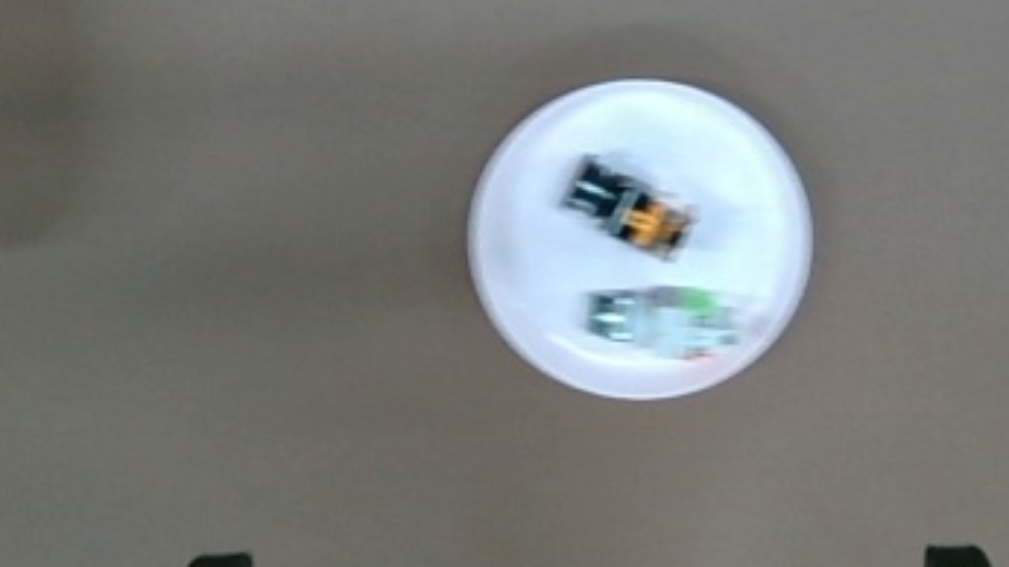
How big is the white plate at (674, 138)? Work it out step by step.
Actual size ≈ 19.0 cm
Opposite edges: (469, 239), (811, 239)
Size in pixels = 811 − 469 = 342 px
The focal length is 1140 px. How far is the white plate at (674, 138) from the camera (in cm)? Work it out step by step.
Depth = focal length × actual size / size in pixels = 1140 × 19.0 / 342 = 63.3 cm
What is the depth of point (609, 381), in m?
0.648
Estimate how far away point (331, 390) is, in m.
0.664
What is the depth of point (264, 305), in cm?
65.2
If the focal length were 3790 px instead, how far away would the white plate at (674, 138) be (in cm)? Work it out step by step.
Depth = focal length × actual size / size in pixels = 3790 × 19.0 / 342 = 210.6 cm
